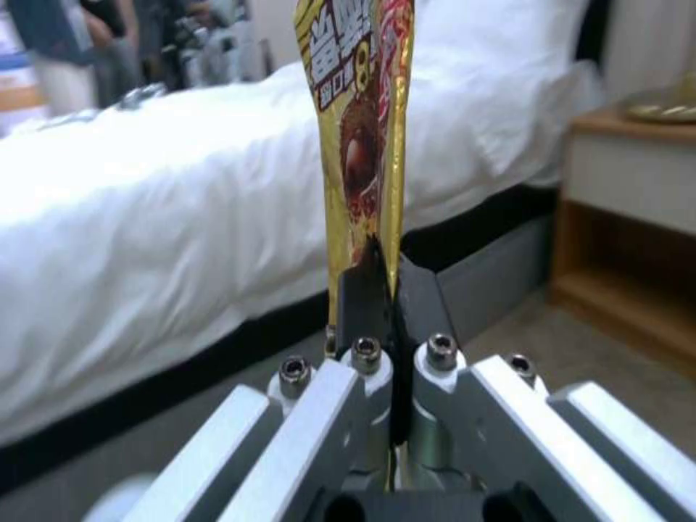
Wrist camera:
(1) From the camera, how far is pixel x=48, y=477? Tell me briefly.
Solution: Somewhere near 63.3 centimetres.
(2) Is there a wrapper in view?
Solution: yes
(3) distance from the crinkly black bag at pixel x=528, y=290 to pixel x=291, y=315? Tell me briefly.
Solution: This image doesn't seem to have a crinkly black bag in it.
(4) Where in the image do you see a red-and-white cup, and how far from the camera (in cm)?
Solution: I don't see a red-and-white cup.
